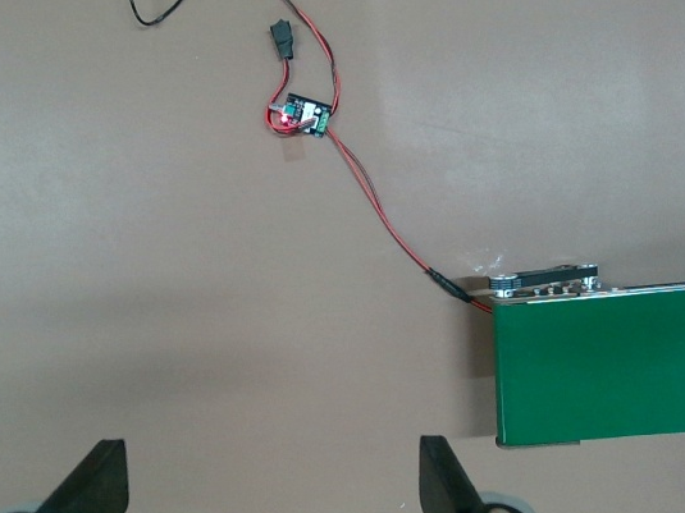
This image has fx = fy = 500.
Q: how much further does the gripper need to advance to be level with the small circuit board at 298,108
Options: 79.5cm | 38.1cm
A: 38.1cm
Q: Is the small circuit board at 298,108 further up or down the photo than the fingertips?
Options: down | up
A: up
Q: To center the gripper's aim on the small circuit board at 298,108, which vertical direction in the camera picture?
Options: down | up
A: up
